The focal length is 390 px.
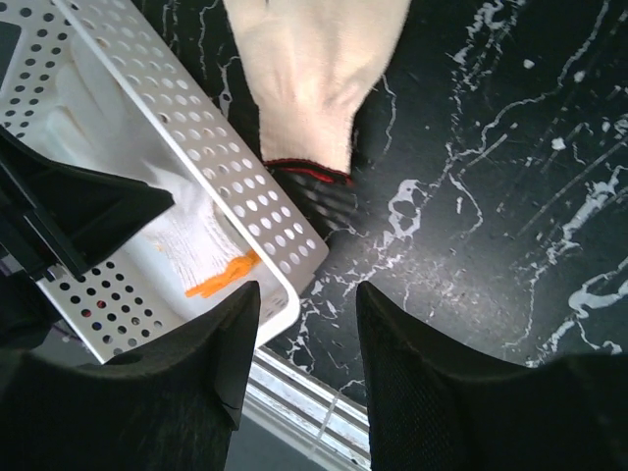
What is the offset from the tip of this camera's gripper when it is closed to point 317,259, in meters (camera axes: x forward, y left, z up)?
(0.131, -0.004, 0.005)

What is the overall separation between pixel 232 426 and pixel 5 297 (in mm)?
333

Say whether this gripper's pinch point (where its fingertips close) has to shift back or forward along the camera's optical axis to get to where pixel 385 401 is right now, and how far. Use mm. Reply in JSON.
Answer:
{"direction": "back", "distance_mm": 59}

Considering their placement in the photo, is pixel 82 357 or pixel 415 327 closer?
pixel 415 327

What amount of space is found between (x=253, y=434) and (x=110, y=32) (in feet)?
1.274

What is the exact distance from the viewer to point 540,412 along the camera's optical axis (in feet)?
0.117

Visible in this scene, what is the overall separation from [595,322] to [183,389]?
274 millimetres

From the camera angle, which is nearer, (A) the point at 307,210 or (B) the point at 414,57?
(B) the point at 414,57

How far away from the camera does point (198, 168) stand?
0.227 m

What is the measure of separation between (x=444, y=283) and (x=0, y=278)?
0.368m

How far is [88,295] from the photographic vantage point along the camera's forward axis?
13.60 inches

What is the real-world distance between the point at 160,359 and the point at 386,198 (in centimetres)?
22.0

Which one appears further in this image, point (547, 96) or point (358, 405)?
point (358, 405)

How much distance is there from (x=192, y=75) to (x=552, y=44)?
0.244 metres

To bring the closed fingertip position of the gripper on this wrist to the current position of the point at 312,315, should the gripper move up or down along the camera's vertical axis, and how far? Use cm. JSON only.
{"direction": "down", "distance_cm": 4.5}

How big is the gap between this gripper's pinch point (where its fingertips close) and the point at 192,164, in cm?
12.0

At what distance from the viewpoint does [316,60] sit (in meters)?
0.248

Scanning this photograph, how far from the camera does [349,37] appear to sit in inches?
9.43

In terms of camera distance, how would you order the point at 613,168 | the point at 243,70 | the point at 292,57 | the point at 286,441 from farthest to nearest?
the point at 286,441, the point at 243,70, the point at 292,57, the point at 613,168

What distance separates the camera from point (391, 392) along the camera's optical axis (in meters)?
0.084

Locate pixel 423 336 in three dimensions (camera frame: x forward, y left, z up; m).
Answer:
(0.090, -0.026, -0.023)

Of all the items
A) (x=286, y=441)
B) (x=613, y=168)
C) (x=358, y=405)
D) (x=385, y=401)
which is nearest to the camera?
(x=385, y=401)

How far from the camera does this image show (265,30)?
259mm

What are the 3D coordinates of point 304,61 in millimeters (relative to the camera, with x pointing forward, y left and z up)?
(251, 7, 117)

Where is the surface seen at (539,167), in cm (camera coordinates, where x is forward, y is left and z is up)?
(22.8, -13.4, 4.3)

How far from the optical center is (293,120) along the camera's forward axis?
10.49 inches

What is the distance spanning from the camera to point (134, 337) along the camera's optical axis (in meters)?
0.355
